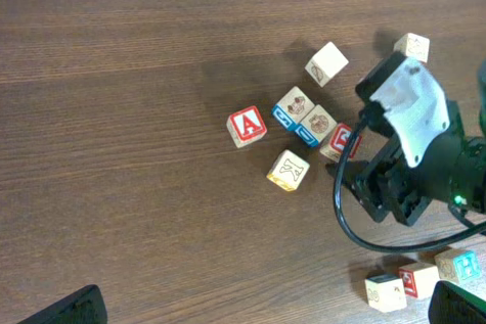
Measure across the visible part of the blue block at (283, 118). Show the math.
Actual size: about 3.2 cm
Opposite edges: (273, 109), (295, 129)
Size in pixels = sqrt((295 - 273)^2 + (129 - 109)^2) = 30 px
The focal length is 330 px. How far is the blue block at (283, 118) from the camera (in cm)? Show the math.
Distance = focal length * actual size / size in pixels = 330 * 3.2 / 30 = 35.2 cm
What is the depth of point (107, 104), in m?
0.341
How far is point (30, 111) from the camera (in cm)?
32.5
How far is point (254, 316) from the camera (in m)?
0.349
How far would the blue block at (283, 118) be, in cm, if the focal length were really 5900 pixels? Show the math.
Distance = focal length * actual size / size in pixels = 5900 * 3.2 / 30 = 629.3 cm
